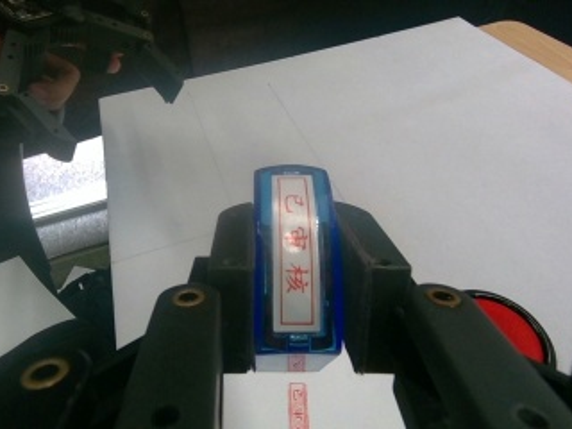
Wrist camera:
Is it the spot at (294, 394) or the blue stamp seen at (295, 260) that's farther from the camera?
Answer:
spot at (294, 394)
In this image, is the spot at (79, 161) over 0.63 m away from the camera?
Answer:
Yes
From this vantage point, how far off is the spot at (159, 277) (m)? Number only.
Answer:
0.292
